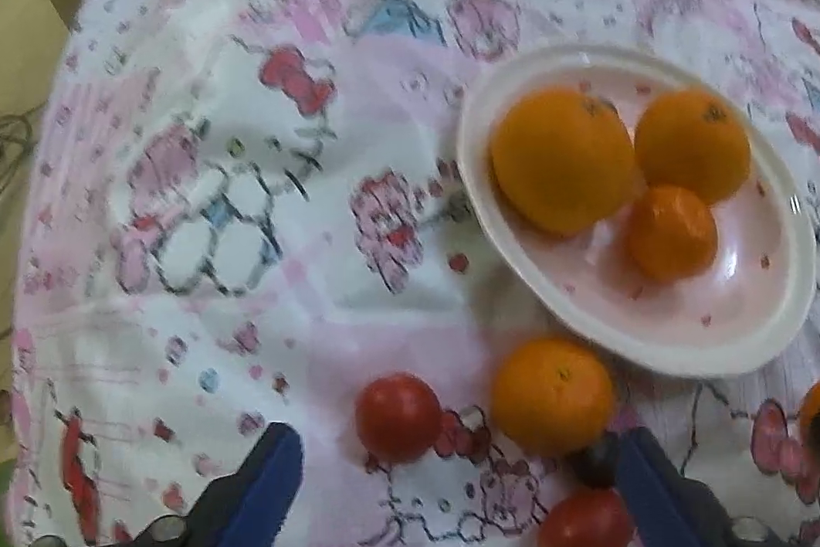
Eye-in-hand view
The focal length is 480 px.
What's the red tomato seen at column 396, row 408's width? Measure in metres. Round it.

0.03 m

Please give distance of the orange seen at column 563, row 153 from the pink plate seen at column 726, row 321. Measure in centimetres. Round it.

11 cm

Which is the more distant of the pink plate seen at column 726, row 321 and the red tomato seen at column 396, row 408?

the pink plate

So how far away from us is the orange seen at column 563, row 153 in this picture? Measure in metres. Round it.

0.17 m

